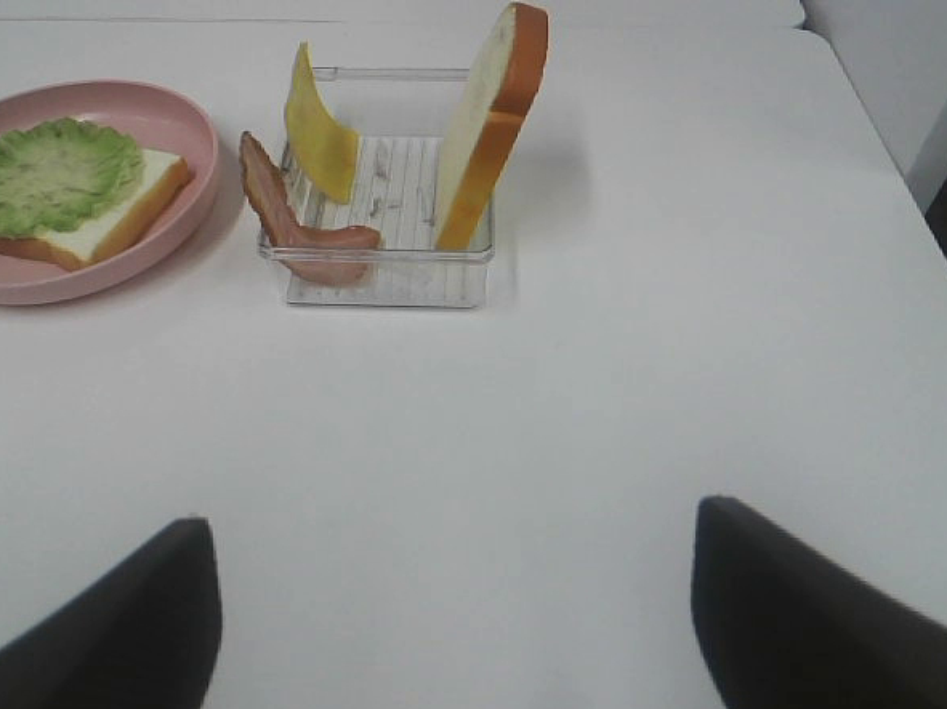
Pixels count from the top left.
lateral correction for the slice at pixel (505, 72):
Right
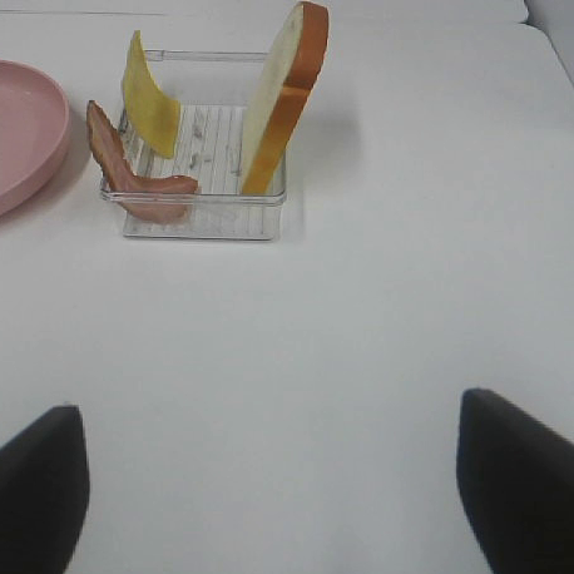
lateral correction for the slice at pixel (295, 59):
Right
